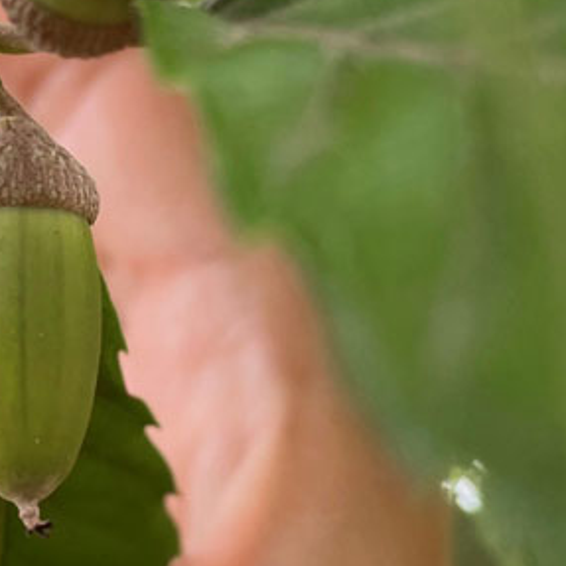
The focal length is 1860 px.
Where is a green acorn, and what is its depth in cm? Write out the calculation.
Location: (20, 314)
Edges: (20, 121), (32, 531)
Span in the image = √((32 − 20)² + (531 − 121)²) = 410 px
True span ≈ 3.1 cm
Distance = focal length × true span / span in the image = 1860 × 3.1 / 410 = 14.1 cm
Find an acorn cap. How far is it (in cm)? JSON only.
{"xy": [24, 174], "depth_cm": 14.1}
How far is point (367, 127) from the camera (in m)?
0.112
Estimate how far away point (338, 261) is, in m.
0.103
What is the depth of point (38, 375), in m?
0.138
